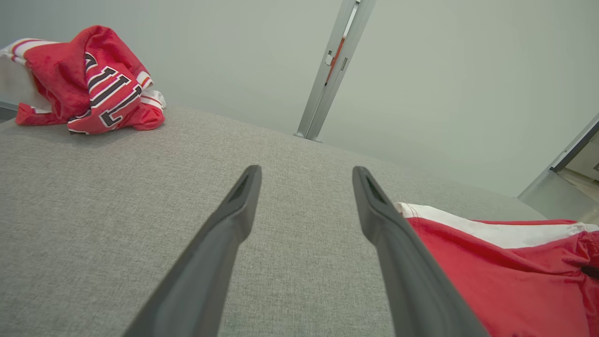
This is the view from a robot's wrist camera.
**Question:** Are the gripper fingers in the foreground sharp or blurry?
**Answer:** The gripper fingers look blurry and out of focus.

**Question:** If I'm looking through this camera, how far away is the spot at pixel [197, 142]?
**Answer:** 0.309 m

**Question:** Does the jersey at [88, 84] lie farther from the camera than the spot at pixel [464, 251]? Write 1 for yes and 0 for no.
**Answer:** 0

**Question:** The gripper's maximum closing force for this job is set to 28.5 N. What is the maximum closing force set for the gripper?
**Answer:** 28.5 N

**Question:** Is the garment at [505, 276] more in the foreground than the metal post at [332, 70]? Write 1 for yes and 0 for no.
**Answer:** 1

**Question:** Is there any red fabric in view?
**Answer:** Yes, red fabric can be seen.

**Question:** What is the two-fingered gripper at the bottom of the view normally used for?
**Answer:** Grasping and holding objects

**Question:** What's the depth of the spot at pixel [312, 300] in this frame?
**Answer:** 0.183 m

